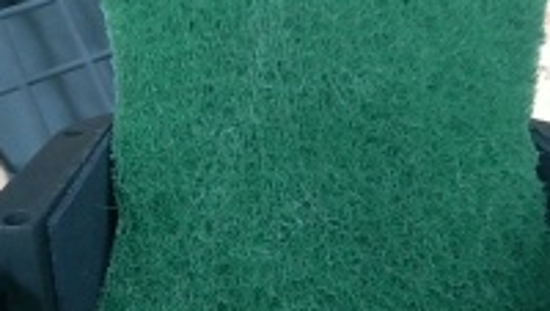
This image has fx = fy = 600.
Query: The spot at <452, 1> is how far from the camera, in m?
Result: Approx. 0.082 m.
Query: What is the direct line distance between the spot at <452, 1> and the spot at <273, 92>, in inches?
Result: Approx. 1.1 in.
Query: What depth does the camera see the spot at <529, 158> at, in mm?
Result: Approx. 82 mm.
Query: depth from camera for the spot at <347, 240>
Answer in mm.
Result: Approx. 75 mm.
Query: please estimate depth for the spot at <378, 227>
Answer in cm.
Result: Approx. 7.6 cm.
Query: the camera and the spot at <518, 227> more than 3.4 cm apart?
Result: Yep.
